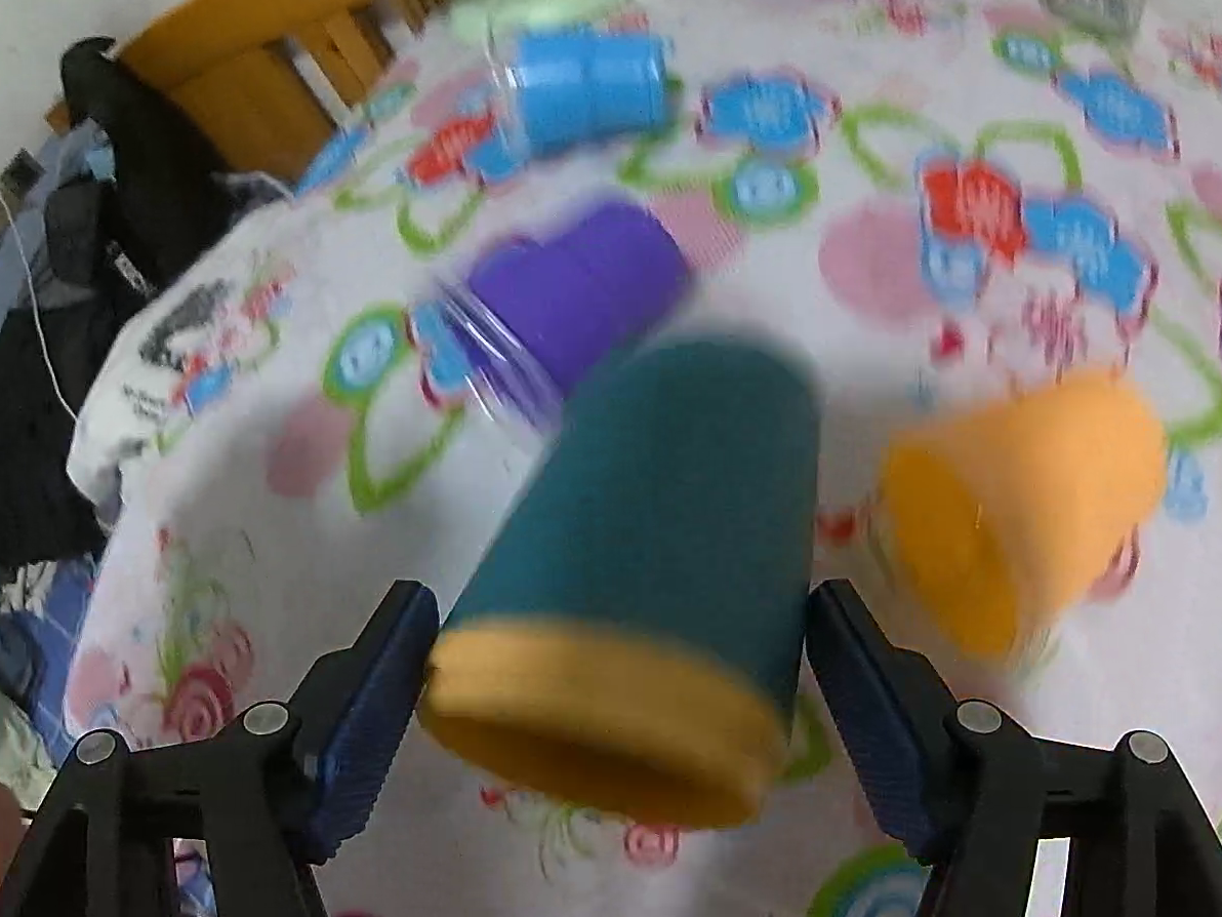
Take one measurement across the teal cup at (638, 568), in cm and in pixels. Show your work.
Actual size ~ 5.5 cm
Edges: (498, 535), (804, 607)
Apparent size = sqrt((804 - 498)**2 + (607 - 535)**2) = 314 px
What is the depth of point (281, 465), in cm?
27.3
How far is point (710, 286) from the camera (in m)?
0.253
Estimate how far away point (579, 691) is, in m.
0.079
